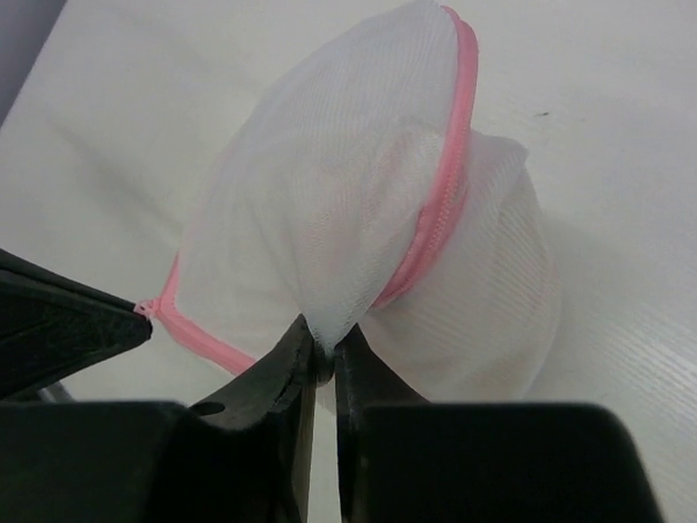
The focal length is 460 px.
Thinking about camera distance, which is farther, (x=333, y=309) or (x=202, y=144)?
(x=202, y=144)

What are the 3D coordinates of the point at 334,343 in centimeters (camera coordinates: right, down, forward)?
(-0.3, 2.0, 11.4)

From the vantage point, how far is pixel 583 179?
0.279 metres

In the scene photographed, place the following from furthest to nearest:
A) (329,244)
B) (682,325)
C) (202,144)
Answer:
(202,144), (682,325), (329,244)

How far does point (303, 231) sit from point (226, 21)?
1.040 ft

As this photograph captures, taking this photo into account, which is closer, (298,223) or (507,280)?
(298,223)

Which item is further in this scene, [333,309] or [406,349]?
[406,349]

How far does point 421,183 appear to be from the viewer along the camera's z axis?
0.151 meters

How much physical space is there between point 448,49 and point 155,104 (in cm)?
34.3

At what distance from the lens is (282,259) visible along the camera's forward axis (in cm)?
18.2

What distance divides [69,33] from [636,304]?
0.576 metres

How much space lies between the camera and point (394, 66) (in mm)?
171

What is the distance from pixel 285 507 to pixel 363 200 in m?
0.112

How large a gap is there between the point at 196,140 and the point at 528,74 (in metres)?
0.268

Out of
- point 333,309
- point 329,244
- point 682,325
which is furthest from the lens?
point 682,325

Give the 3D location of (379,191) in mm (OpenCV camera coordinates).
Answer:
(11, -24, 158)

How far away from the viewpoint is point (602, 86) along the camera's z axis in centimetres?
28.2

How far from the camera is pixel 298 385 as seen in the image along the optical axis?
87 mm

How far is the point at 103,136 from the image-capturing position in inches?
17.32

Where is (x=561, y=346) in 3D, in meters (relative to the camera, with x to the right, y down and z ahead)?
(0.127, 0.050, 0.272)

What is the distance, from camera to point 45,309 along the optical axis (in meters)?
0.186

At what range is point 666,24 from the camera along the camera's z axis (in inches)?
10.75

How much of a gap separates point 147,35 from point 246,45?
0.120m
